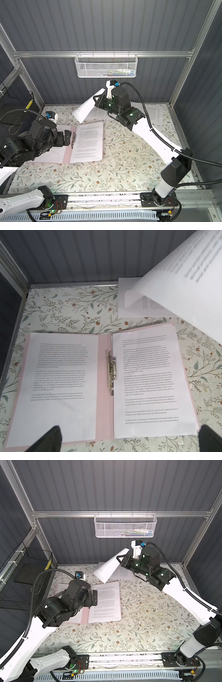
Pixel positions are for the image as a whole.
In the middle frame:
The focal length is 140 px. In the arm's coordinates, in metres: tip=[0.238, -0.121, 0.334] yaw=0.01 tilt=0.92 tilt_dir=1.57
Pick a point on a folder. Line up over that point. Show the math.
Folder: pixel (102, 358)
Where the gripper would land: (125, 428)
Gap right in the picture ≈ -0.075 m
Gap up in the picture ≈ 0.191 m
Picture right, in the arm's axes = (cos(yaw), sin(yaw)) = (cos(0.01), sin(0.01)) = (1.000, 0.010)
Picture up, in the arm's axes = (-sin(yaw), cos(yaw)) = (-0.010, 1.000)
Move = gap right · picture right + gap up · picture up = -0.075 · (1.000, 0.010) + 0.191 · (-0.010, 1.000) = (-0.077, 0.190) m
New position = tip + move = (0.238, -0.121) + (-0.077, 0.190) = (0.161, 0.069) m
Length of the move = √((-0.077)² + 0.190²) = 0.205 m
Lined up before the move (within 0.02 m)? 0.205 ≥ 0.02, so no
